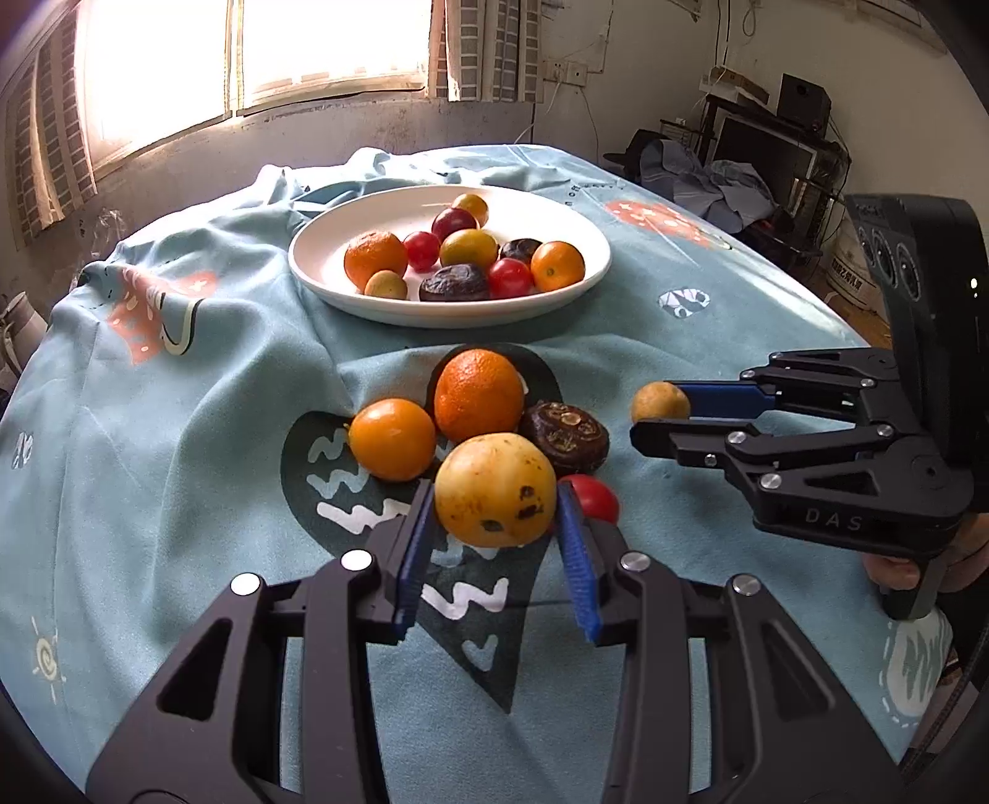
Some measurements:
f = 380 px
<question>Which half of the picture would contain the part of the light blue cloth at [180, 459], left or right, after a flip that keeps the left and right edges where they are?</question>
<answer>Left</answer>
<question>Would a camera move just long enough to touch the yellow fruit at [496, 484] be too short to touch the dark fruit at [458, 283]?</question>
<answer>Yes</answer>
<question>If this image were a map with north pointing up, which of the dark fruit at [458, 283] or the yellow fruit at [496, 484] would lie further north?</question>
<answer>The dark fruit</answer>
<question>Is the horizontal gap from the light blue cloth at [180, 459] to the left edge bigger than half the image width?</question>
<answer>No</answer>
